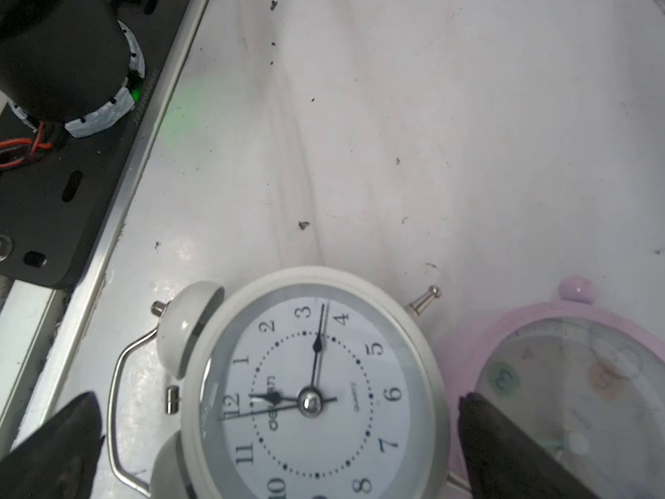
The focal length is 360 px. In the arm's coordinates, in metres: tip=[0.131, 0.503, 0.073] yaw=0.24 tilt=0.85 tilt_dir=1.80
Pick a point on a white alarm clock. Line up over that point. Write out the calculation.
White alarm clock: pixel (335, 364)
Spot straight below the gripper: (282, 407)
Gap right in the image ≈ 0.016 m
Gap up in the image ≈ 0.011 m
Image right, in the arm's axes = (cos(yaw), sin(yaw)) = (cos(0.24), sin(0.24)) = (0.971, 0.238)
Image up, in the arm's axes = (-sin(yaw), cos(yaw)) = (-0.238, 0.971)
Move = gap right × image right + gap up × image up = 0.016 × (0.971, 0.238) + 0.011 × (-0.238, 0.971) = (0.013, 0.014) m
Target = tip + move = (0.131, 0.503) + (0.013, 0.014) = (0.144, 0.517) m
Distance to move = √(0.013² + 0.014²) = 0.019 m
Lined up to begin with (within 0.02 m)? 0.019 < 0.02, so yes
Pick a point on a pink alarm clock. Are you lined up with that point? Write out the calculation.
Pink alarm clock: pixel (599, 403)
Spot straight below the gripper: (282, 407)
Gap right in the image ≈ 0.111 m
Gap up in the image ≈ 0.001 m
Image right, in the arm's axes = (cos(yaw), sin(yaw)) = (cos(0.24), sin(0.24)) = (0.971, 0.238)
Image up, in the arm's axes = (-sin(yaw), cos(yaw)) = (-0.238, 0.971)
Move = gap right × image right + gap up × image up = 0.111 × (0.971, 0.238) + 0.001 × (-0.238, 0.971) = (0.108, 0.027) m
Target = tip + move = (0.131, 0.503) + (0.108, 0.027) = (0.239, 0.530) m
Distance to move = √(0.108² + 0.027²) = 0.111 m
Lined up (within 0.02 m)? 0.111 ≥ 0.02, so no
